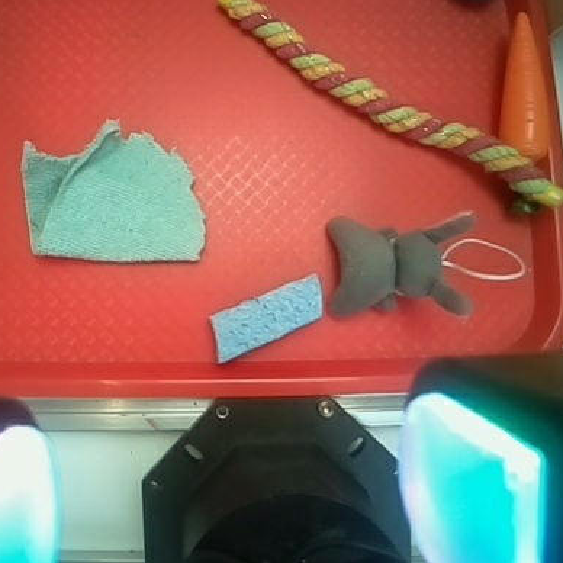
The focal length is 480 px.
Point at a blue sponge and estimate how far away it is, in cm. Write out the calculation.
Pixel: (269, 319)
Edge pixels: (215, 340), (321, 296)
Span in the image = √((321 - 215)² + (340 - 296)²) = 115 px
True span ≈ 6.5 cm
Distance from the camera = focal length · true span / span in the image = 480 · 6.5 / 115 = 27.1 cm
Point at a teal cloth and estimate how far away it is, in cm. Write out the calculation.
Pixel: (115, 200)
Edge pixels: (23, 191), (193, 191)
Span in the image = 193 - 23 = 170 px
True span ≈ 10.0 cm
Distance from the camera = focal length · true span / span in the image = 480 · 10.0 / 170 = 28.2 cm
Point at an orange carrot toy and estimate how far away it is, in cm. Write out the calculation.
Pixel: (523, 86)
Edge pixels: (504, 87), (546, 87)
Span in the image = 546 - 504 = 42 px
True span ≈ 2.6 cm
Distance from the camera = focal length · true span / span in the image = 480 · 2.6 / 42 = 29.7 cm
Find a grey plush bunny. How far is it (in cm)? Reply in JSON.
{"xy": [392, 267], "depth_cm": 26.6}
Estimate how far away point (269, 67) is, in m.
0.305
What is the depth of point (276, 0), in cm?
30.9
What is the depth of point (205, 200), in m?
0.296
